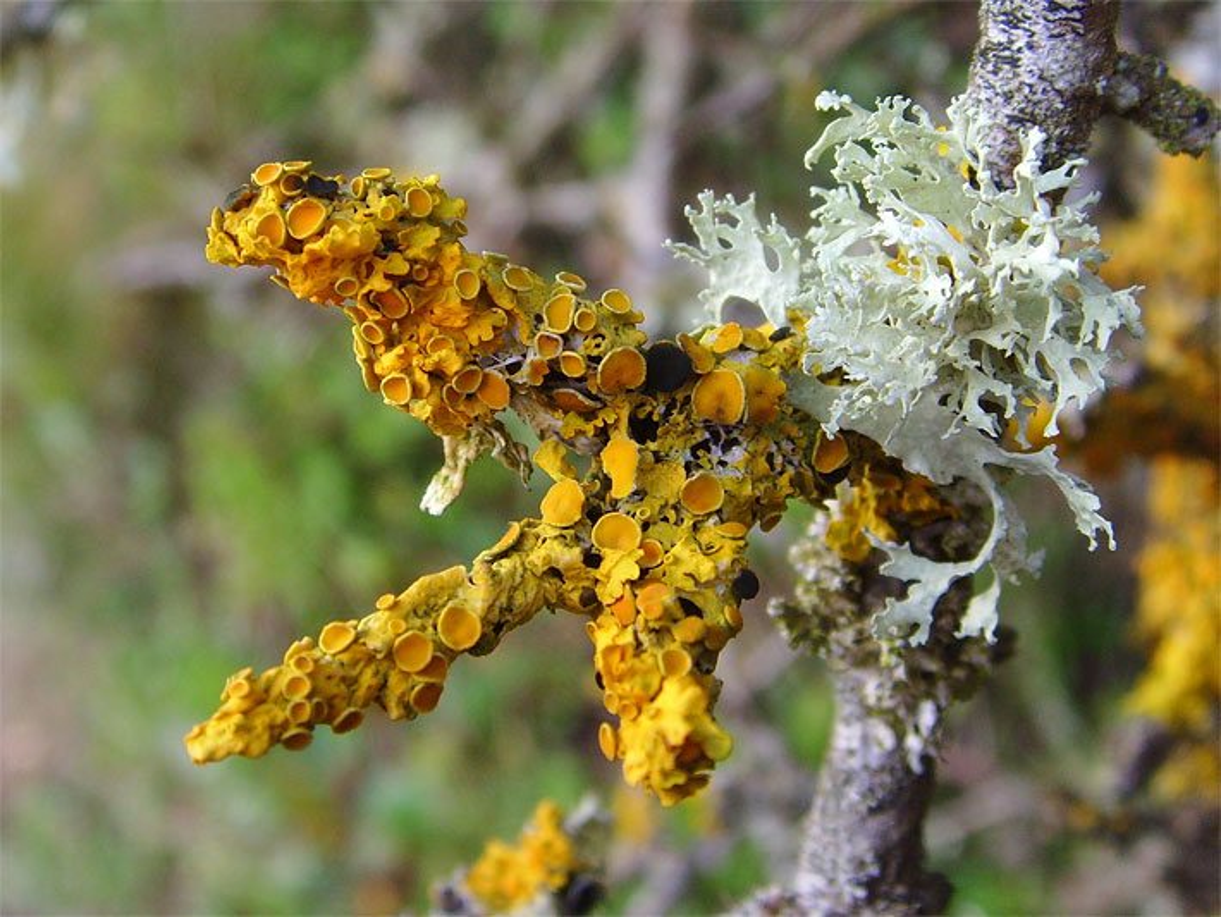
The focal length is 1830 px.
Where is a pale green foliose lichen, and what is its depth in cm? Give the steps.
Pixel: (931, 315)
Edge pixels: (833, 93), (1034, 563)
Span in the image = sqrt((1034 - 833)^2 + (563 - 93)^2) = 511 px
True span: about 3.4 cm
Depth = focal length * true span / span in the image = 1830 * 3.4 / 511 = 12.2 cm
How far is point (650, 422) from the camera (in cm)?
12.3
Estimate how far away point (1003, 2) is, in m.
0.125
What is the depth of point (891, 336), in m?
0.122
